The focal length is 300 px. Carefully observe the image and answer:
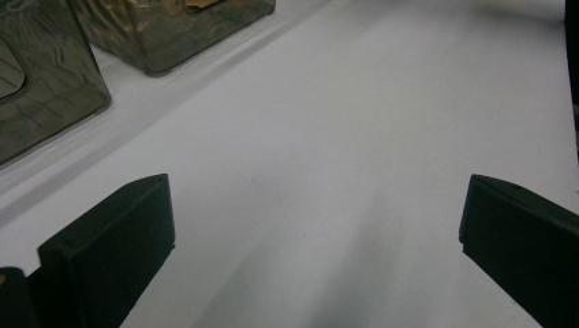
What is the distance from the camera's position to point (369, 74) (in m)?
0.234

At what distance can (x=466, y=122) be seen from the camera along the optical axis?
0.210 metres

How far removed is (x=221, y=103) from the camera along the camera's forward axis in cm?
19.5

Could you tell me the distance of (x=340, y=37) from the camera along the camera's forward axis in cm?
26.7

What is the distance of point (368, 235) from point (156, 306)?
98 millimetres

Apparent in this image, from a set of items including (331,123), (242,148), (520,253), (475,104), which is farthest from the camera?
(475,104)

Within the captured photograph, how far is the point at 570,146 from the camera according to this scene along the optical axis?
204 millimetres

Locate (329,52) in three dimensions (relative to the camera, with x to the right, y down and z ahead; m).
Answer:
(0.034, -0.094, 0.249)

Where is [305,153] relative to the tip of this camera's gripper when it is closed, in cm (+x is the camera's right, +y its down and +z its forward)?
(0.0, -1.4, 6.2)

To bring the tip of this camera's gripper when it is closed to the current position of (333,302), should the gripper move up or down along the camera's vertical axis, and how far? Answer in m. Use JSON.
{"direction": "down", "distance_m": 0.051}

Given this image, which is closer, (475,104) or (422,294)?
(422,294)

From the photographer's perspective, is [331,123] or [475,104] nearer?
[331,123]

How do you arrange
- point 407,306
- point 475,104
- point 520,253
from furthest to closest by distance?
point 475,104, point 407,306, point 520,253

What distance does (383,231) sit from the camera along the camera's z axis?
14.8cm

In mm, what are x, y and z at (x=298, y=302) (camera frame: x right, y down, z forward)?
(4, 58, 123)

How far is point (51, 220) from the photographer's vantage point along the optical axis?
13.3cm

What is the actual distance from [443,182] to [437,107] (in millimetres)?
72

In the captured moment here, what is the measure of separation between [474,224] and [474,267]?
0.083 meters

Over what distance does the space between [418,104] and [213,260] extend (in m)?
0.177

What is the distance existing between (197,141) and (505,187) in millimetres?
147

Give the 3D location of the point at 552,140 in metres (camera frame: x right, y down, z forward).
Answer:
(0.185, -0.017, 0.207)

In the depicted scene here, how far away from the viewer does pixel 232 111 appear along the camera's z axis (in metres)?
0.191

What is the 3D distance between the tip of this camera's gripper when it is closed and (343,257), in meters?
0.046

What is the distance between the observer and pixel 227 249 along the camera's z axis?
0.439 ft

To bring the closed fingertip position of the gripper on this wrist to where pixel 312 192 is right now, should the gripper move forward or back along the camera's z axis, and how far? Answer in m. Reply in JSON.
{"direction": "forward", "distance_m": 0.045}

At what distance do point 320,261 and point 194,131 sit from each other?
104 millimetres

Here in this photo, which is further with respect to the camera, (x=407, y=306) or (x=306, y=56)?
(x=306, y=56)
